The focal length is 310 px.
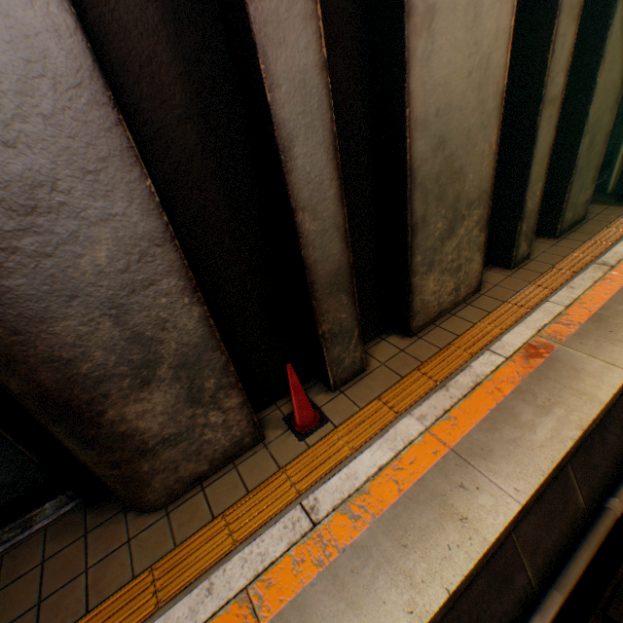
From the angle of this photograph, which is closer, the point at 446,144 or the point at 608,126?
the point at 446,144

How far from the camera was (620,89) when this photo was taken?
192 inches

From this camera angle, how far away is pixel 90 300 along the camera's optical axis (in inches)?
77.1

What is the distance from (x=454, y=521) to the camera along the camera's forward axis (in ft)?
7.93

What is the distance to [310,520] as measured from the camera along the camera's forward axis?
8.54 feet

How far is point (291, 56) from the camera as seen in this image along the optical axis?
2.08 m

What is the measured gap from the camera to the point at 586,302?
416cm

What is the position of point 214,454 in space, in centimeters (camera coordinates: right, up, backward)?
(-94, -138, -302)

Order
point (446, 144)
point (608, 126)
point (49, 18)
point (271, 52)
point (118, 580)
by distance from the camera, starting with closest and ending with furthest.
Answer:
point (49, 18), point (271, 52), point (118, 580), point (446, 144), point (608, 126)

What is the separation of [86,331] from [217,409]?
4.17ft

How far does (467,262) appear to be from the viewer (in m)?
4.30

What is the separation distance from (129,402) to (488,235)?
5330 millimetres

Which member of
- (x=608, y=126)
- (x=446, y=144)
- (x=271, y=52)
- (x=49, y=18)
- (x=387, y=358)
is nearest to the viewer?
(x=49, y=18)

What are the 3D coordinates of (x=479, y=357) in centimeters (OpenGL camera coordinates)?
(200, -55, -370)

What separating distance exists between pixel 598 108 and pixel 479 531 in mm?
6117

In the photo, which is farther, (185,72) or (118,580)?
(118,580)

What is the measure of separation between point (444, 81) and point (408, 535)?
12.9 ft

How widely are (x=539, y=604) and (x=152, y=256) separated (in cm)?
417

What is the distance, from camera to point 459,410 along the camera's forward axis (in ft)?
10.5

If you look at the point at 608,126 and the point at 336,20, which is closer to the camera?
the point at 336,20

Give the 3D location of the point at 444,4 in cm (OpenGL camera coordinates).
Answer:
(111, 256, -259)

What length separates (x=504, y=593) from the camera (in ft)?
8.67

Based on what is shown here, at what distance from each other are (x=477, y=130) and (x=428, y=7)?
4.36 ft
